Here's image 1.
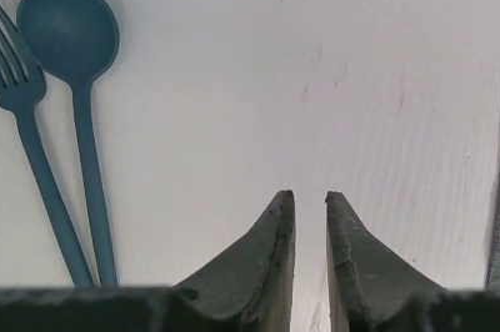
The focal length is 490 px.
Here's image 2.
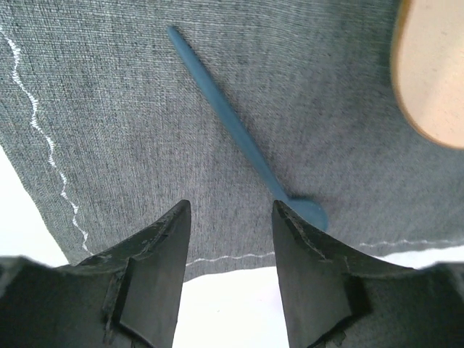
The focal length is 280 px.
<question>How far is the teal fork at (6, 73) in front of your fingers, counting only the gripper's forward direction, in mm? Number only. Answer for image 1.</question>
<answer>82</answer>
